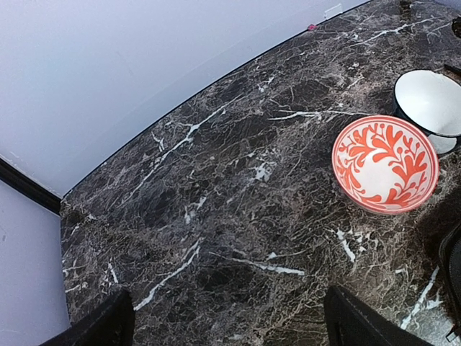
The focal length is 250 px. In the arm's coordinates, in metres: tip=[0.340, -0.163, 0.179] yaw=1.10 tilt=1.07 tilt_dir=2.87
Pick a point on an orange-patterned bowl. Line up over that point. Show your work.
Orange-patterned bowl: pixel (386, 164)
Spot straight below the gripper: (286, 314)
Error right in the picture ≈ 0.142 m
Error up in the picture ≈ 0.138 m
Picture right, in the arm's axes = (cos(yaw), sin(yaw)) = (cos(1.10), sin(1.10)) = (0.454, 0.891)
Picture up, in the arm's axes = (-sin(yaw), cos(yaw)) = (-0.891, 0.454)
Move = error right * picture right + error up * picture up = 0.142 * (0.454, 0.891) + 0.138 * (-0.891, 0.454) = (-0.058, 0.189) m
Goal = tip + move = (0.340, -0.163) + (-0.058, 0.189) = (0.282, 0.026) m
Distance to move = sqrt((-0.058)^2 + 0.189^2) = 0.198 m
Already lined up (within 0.02 m)? 0.198 >= 0.02, so no
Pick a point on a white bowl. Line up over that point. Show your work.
White bowl: pixel (432, 101)
Spot straight below the gripper: (286, 314)
Error right in the picture ≈ 0.241 m
Error up in the picture ≈ 0.200 m
Picture right, in the arm's axes = (cos(yaw), sin(yaw)) = (cos(1.10), sin(1.10)) = (0.454, 0.891)
Picture up, in the arm's axes = (-sin(yaw), cos(yaw)) = (-0.891, 0.454)
Move = error right * picture right + error up * picture up = 0.241 * (0.454, 0.891) + 0.200 * (-0.891, 0.454) = (-0.069, 0.306) m
Goal = tip + move = (0.340, -0.163) + (-0.069, 0.306) = (0.271, 0.143) m
Distance to move = sqrt((-0.069)^2 + 0.306^2) = 0.314 m
Already lined up (within 0.02 m)? 0.314 >= 0.02, so no
